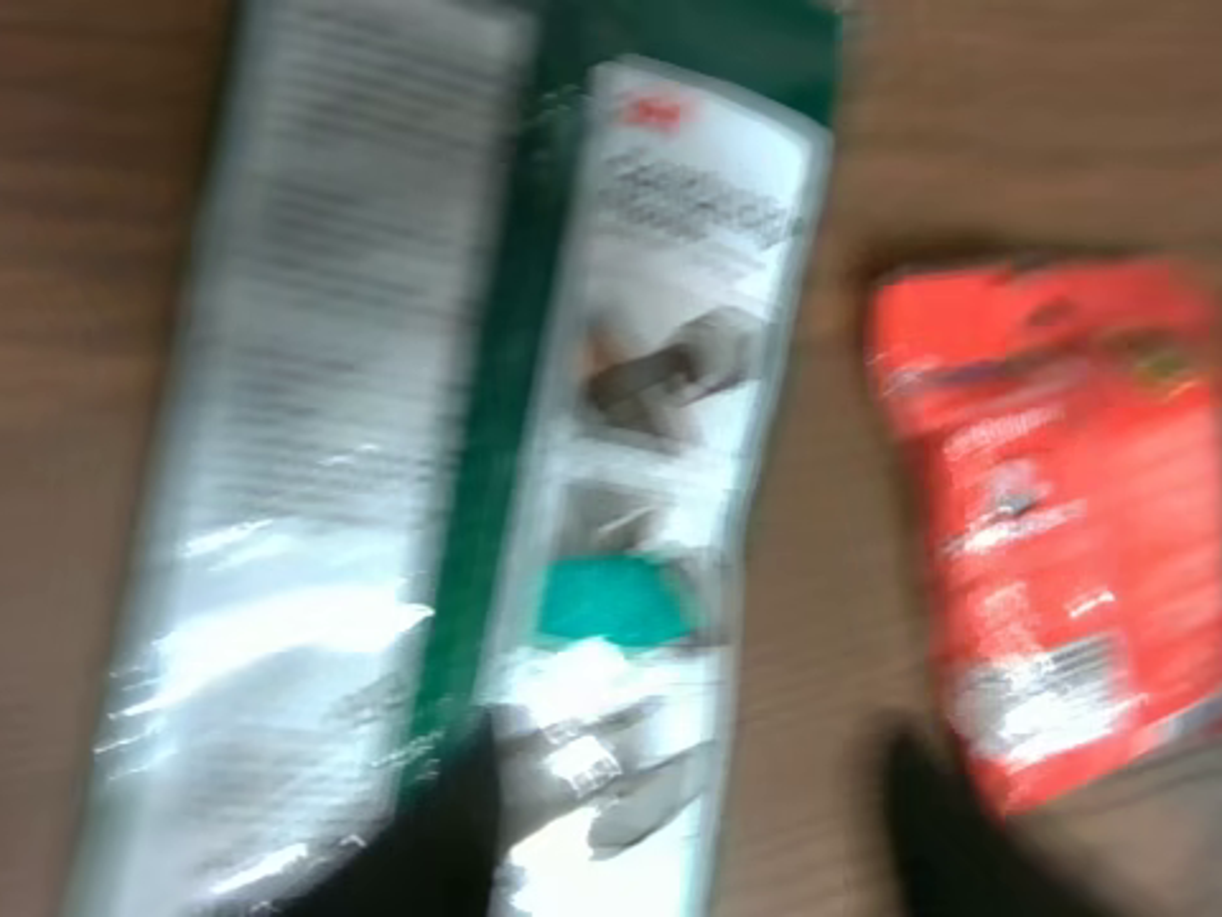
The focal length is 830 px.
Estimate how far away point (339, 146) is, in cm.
18.0
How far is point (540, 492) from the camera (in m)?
0.195
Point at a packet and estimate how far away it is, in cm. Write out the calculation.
Pixel: (1050, 365)
Edges: (1028, 267), (1135, 757)
Span in pixels = sqrt((1135 - 1028)^2 + (757 - 267)^2) = 502 px
True span: about 14.4 cm
Distance from the camera = focal length * true span / span in pixels = 830 * 14.4 / 502 = 23.8 cm
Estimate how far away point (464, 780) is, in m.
0.082
